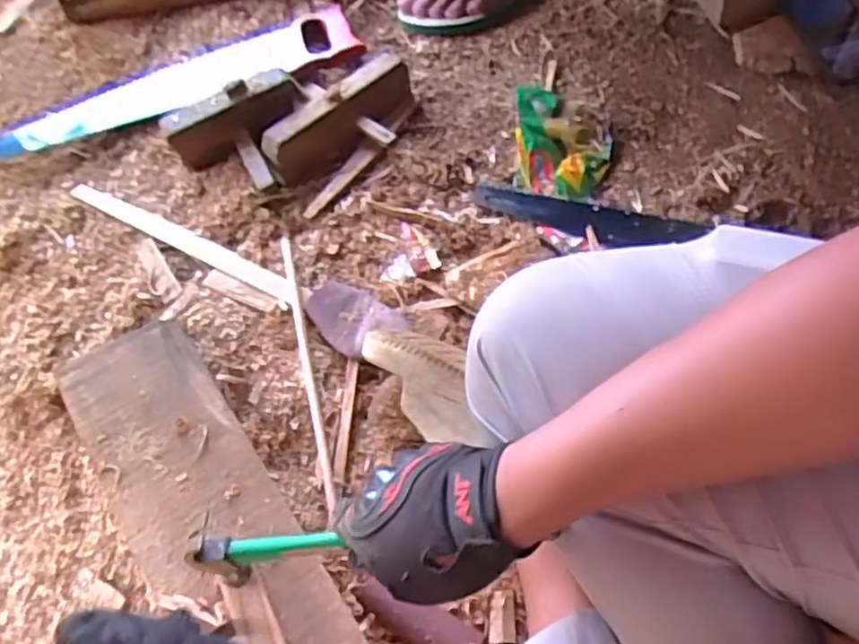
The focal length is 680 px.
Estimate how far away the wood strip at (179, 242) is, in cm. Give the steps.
Edge pixels: (76, 186), (288, 292)
True size ≈ 25.3 cm
Size in pixels = √((288 - 76)² + (292 - 186)²) = 237 px
Distance from the camera = focal length · true size / size in pixels = 680 · 25.3 / 237 = 72.6 cm
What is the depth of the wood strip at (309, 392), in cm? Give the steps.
Edge pixels: (282, 236), (334, 511)
True size ≈ 27.1 cm
Size in pixels = √((334 - 282)² + (511 - 236)²) = 280 px
Distance from the camera = focal length · true size / size in pixels = 680 · 27.1 / 280 = 65.8 cm
